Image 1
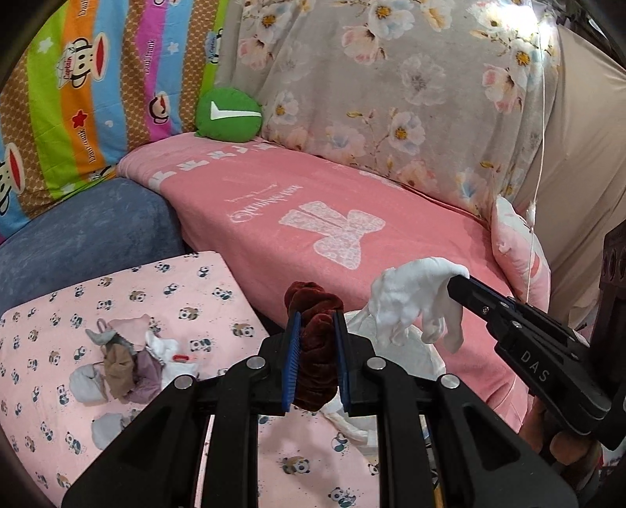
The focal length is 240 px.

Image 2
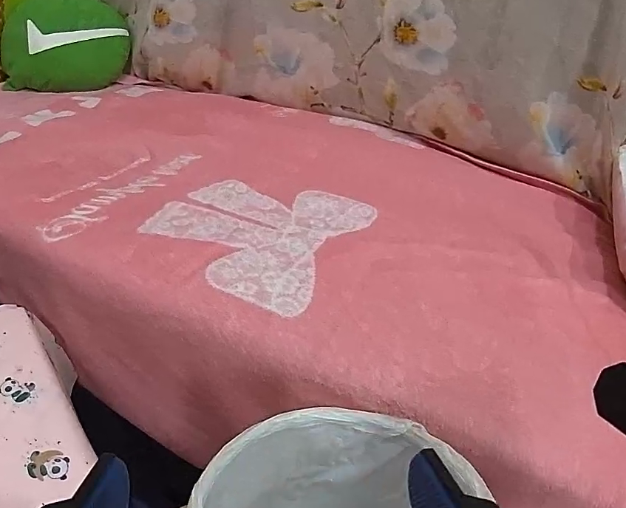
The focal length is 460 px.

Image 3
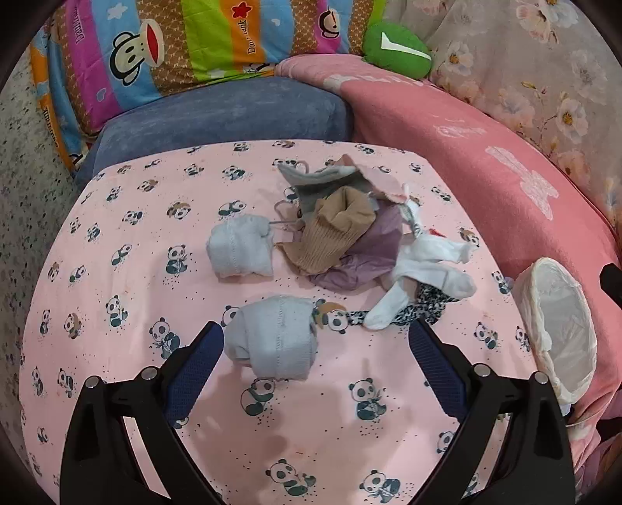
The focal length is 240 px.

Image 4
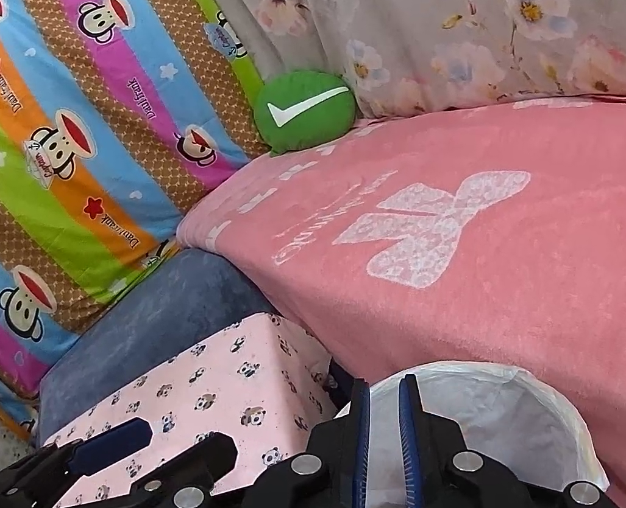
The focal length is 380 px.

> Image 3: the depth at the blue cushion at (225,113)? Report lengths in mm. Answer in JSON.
{"value_mm": 469}
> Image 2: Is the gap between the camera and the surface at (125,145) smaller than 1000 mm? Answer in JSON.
{"value": true}
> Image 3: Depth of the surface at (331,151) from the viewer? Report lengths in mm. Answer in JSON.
{"value_mm": 364}
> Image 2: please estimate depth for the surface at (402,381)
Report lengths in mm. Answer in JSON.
{"value_mm": 369}
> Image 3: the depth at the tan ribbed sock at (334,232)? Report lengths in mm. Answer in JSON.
{"value_mm": 181}
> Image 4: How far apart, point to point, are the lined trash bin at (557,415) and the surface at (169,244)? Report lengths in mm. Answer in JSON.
{"value_mm": 1197}
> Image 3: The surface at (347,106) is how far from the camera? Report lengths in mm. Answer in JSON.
{"value_mm": 606}
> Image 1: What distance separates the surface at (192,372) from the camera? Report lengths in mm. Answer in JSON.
{"value_mm": 246}
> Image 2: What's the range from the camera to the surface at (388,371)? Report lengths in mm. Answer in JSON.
{"value_mm": 375}
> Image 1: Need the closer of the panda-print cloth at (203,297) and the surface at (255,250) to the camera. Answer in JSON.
{"value": "panda-print cloth at (203,297)"}
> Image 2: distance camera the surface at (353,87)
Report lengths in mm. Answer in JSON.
{"value_mm": 934}
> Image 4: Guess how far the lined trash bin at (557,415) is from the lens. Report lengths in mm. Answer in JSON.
{"value_mm": 226}
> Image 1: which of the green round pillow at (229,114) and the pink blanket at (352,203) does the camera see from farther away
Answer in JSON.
{"value": "green round pillow"}
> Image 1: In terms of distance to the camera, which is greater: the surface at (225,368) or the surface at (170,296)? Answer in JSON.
{"value": "surface at (170,296)"}
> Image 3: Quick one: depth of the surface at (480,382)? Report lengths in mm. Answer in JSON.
{"value_mm": 58}
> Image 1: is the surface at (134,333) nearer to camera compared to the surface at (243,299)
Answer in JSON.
{"value": true}
